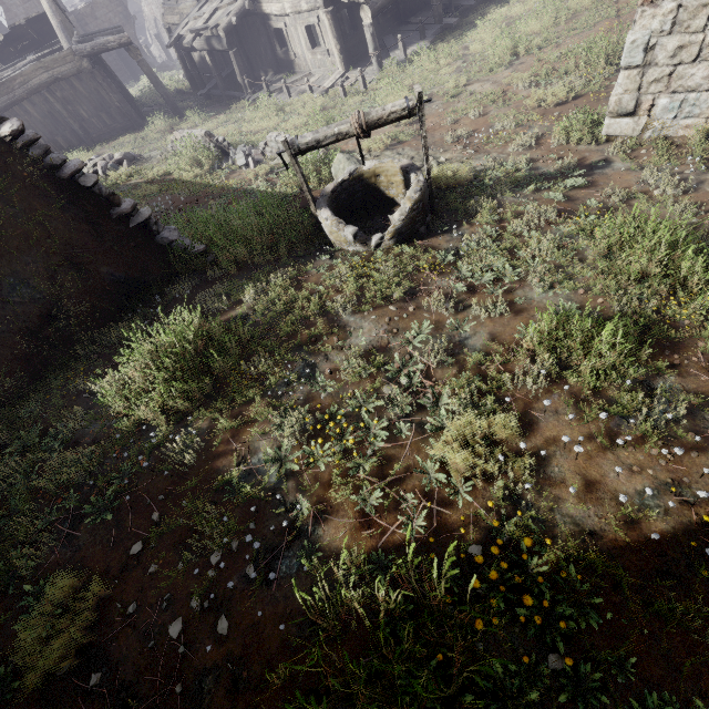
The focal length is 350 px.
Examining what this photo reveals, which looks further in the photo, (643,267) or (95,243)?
(95,243)

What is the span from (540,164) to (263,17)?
17.9m

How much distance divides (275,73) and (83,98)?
9.26m

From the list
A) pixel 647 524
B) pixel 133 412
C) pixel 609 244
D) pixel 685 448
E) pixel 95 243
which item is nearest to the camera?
pixel 647 524

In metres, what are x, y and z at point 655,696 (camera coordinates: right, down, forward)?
(1.71, 1.94, 2.01)

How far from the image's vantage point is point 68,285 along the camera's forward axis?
532cm

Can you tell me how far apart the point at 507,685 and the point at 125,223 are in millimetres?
7329

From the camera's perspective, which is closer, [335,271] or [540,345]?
[540,345]

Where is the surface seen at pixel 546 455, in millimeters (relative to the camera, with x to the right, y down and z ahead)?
(1680, 886, 3098)

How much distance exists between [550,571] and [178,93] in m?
31.9

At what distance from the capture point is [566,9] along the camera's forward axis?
40.2 ft

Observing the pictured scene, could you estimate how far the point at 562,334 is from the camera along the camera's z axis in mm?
3658

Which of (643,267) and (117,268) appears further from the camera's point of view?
(117,268)

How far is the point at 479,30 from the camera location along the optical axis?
14523 mm

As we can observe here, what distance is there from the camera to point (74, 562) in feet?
10.7

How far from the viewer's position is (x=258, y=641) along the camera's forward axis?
264 centimetres

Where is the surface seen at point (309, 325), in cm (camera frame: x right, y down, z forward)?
(-64, -42, 509)

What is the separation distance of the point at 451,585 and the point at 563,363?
2439 mm

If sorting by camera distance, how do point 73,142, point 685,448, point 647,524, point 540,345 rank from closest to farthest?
point 647,524 → point 685,448 → point 540,345 → point 73,142

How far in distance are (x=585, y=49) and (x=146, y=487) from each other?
13995 millimetres

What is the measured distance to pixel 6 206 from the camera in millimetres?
4902

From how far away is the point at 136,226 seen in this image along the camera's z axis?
236 inches

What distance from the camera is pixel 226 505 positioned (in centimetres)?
344
